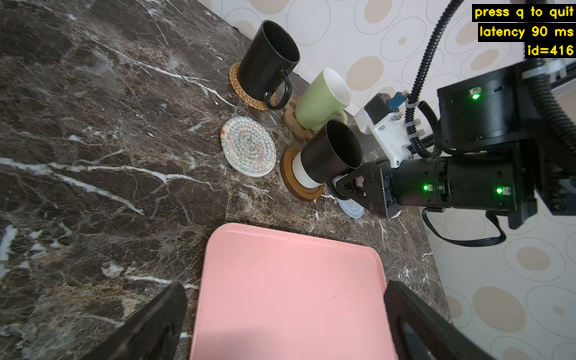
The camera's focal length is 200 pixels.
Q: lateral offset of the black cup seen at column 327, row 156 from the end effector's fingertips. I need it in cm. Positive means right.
6.8

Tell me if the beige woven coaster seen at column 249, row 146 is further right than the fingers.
nope

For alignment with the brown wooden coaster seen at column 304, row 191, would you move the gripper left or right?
right

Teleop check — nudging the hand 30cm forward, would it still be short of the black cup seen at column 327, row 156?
nope

